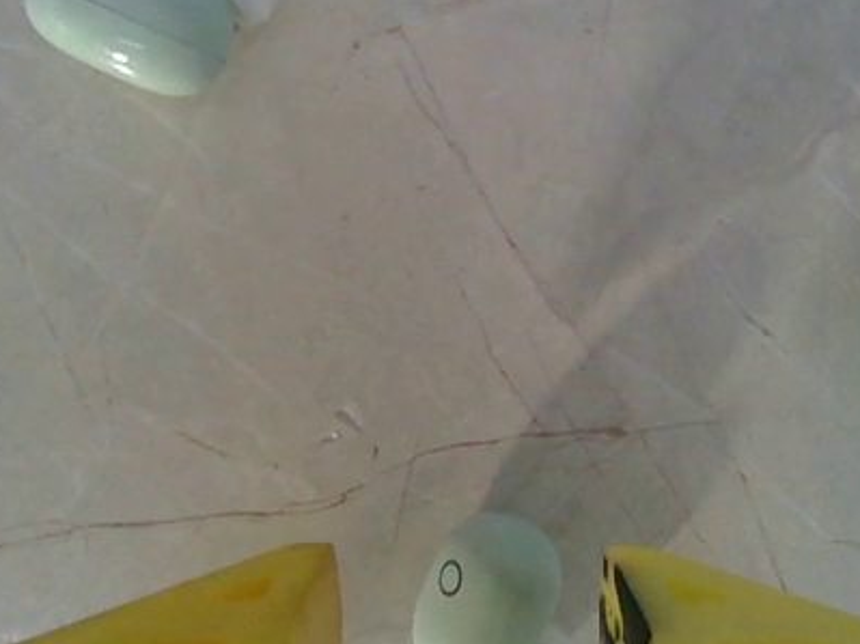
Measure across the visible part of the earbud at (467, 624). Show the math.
True size: about 1.9 cm
Opposite edges: (411, 633), (554, 611)
Size in the image = sqrt((554 - 411)^2 + (633 - 611)^2) = 145 px
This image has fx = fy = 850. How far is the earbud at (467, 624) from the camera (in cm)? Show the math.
Depth = focal length * true size / size in the image = 850 * 1.9 / 145 = 11.1 cm
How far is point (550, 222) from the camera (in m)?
0.107
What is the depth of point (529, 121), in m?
0.106
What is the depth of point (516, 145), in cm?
10.6
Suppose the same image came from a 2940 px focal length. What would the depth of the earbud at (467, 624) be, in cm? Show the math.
Depth = focal length * true size / size in the image = 2940 * 1.9 / 145 = 38.5 cm
